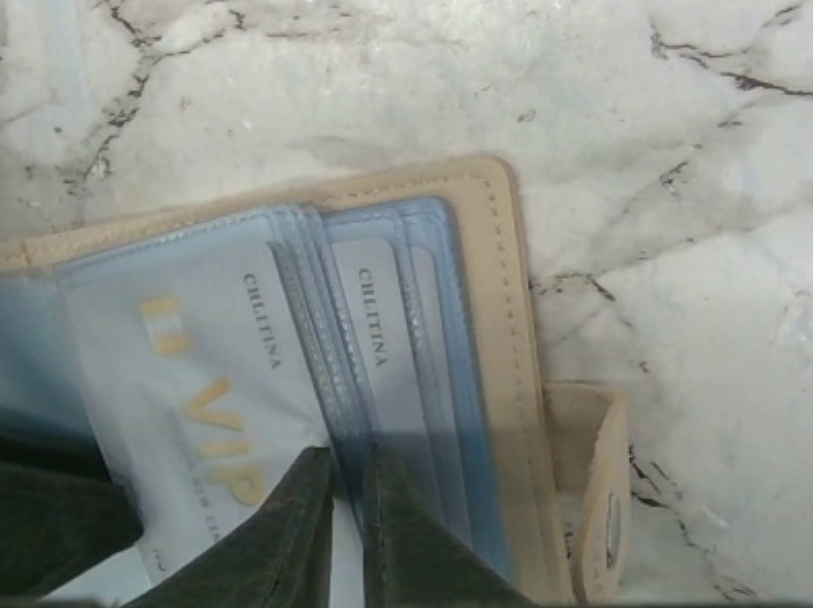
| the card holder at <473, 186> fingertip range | 5.5 centimetres |
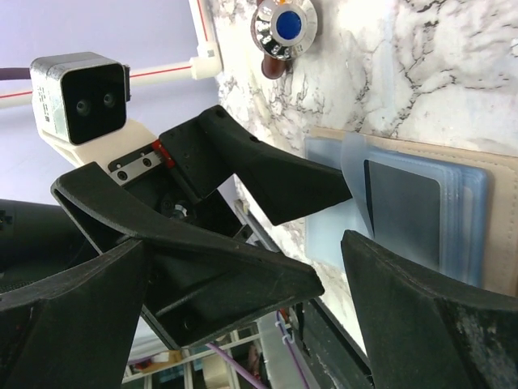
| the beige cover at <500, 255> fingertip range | 10.1 centimetres |
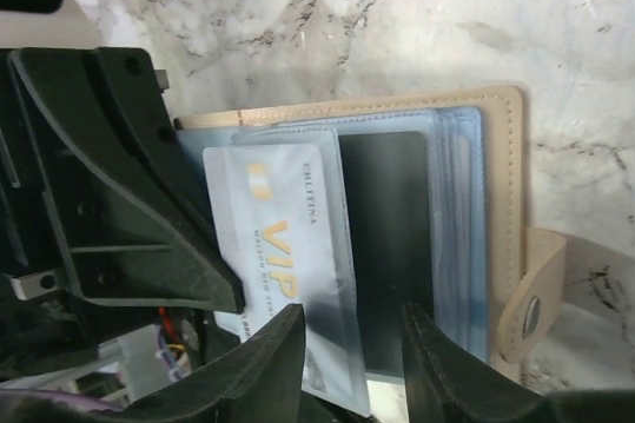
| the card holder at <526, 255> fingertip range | 5.7 centimetres |
